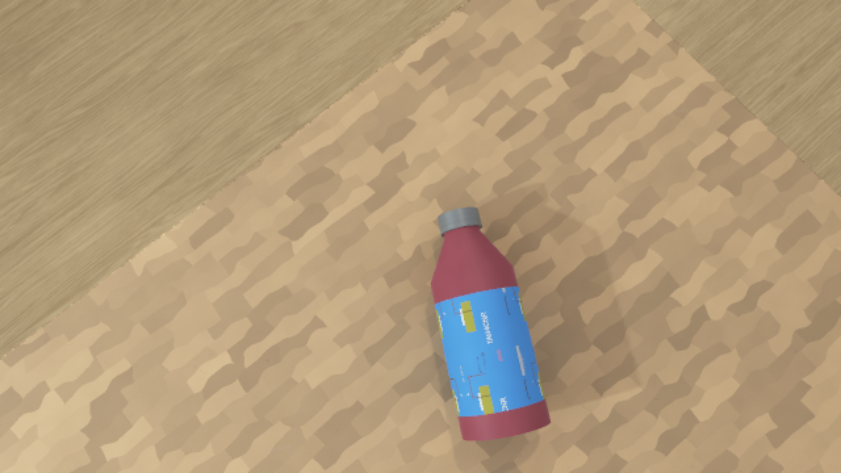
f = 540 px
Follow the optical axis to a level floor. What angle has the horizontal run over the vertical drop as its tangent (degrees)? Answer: 12 deg
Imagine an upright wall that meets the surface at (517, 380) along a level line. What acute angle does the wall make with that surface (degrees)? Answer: 68 deg
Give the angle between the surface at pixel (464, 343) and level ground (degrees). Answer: 34 deg
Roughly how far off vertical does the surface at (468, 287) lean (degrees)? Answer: 77 deg
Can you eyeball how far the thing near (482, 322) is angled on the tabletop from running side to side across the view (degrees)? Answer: 79 deg
